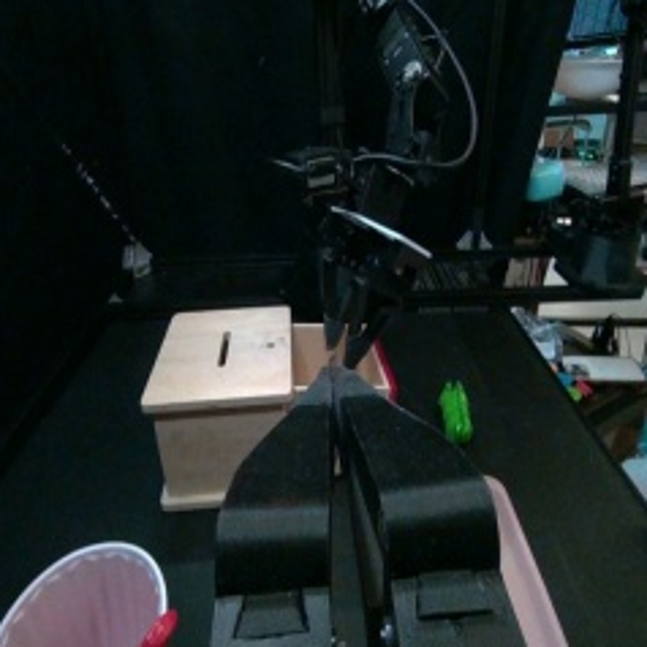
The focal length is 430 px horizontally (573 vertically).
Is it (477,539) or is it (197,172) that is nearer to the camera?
(477,539)

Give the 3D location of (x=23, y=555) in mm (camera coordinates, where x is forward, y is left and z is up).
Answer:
(424, 300, -175)

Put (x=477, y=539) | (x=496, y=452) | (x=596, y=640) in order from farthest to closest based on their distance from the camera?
(x=496, y=452), (x=596, y=640), (x=477, y=539)

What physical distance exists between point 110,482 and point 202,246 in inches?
22.42

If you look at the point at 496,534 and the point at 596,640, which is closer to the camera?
the point at 496,534

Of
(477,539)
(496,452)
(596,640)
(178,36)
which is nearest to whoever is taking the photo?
(477,539)

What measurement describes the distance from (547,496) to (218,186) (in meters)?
0.771

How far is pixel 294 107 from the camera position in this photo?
87.8 centimetres

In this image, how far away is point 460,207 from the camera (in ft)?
2.979

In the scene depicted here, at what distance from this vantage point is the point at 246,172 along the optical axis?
0.931 metres

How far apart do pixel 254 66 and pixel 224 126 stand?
11.2cm

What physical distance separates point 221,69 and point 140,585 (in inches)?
29.69

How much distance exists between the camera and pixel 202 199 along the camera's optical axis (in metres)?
0.951

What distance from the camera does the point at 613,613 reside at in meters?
0.373

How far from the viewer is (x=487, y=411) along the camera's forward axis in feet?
1.844

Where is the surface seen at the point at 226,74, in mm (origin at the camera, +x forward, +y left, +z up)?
(864, 197, 381)

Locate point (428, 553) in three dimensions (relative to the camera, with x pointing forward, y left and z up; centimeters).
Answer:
(7.0, -1.7, -2.9)

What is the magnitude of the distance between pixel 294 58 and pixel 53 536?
730mm

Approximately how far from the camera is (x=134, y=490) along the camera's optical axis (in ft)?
1.554

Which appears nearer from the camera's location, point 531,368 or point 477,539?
point 477,539

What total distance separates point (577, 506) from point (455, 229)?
56.0 cm

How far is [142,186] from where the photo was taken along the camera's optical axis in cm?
93.7

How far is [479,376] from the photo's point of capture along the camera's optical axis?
0.615 meters
